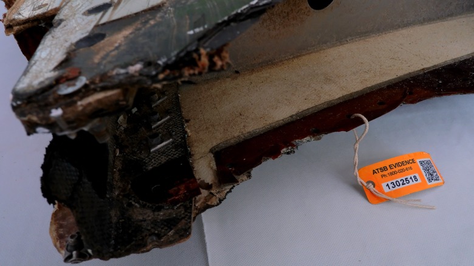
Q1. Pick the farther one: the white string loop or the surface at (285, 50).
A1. the surface at (285, 50)

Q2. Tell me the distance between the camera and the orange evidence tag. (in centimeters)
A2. approximately 55.0 centimetres

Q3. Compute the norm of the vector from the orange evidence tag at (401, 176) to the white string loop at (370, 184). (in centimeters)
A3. approximately 4.3 centimetres

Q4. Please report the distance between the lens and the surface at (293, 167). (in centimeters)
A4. approximately 58.3 centimetres

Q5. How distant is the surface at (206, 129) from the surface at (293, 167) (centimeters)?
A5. approximately 12.3 centimetres

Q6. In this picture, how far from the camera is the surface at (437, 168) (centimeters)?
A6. approximately 56.4 centimetres

